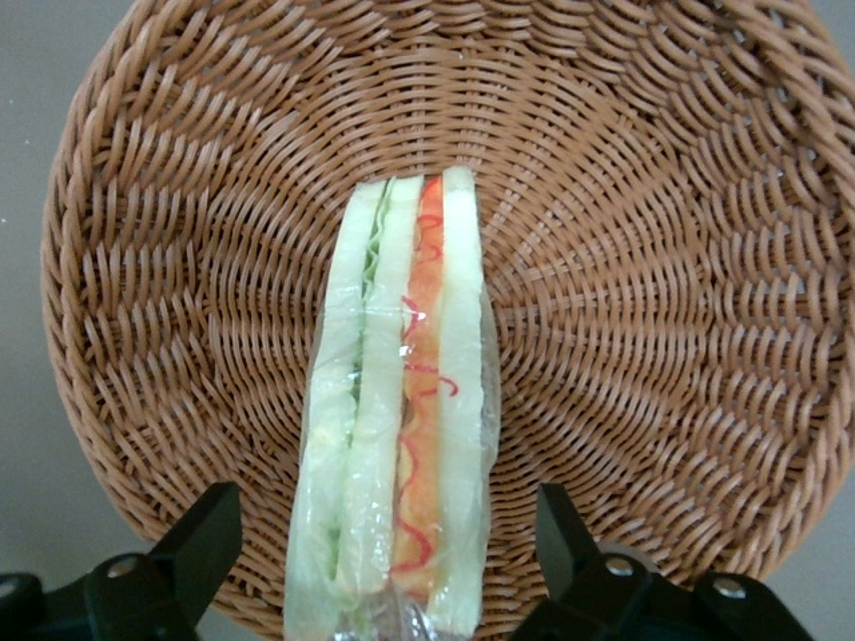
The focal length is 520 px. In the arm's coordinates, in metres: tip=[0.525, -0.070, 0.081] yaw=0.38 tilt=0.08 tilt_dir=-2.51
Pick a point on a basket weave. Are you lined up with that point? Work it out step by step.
Basket weave: at (641, 267)
Going straight down, the gripper lands at: (392, 493)
Error right in the image ≈ 0.092 m
Error up in the image ≈ 0.067 m
Image right, in the arm's axes = (cos(yaw), sin(yaw)) = (cos(0.38), sin(0.38)) = (0.929, 0.371)
Image up, in the arm's axes = (-sin(yaw), cos(yaw)) = (-0.371, 0.929)
Move = error right · image right + error up · image up = 0.092 · (0.929, 0.371) + 0.067 · (-0.371, 0.929) = (0.061, 0.096) m
New position = tip + move = (0.525, -0.070) + (0.061, 0.096) = (0.586, 0.026) m
Distance to move = √(0.061² + 0.096²) = 0.114 m
Lined up (within 0.02 m)? 0.114 ≥ 0.02, so no
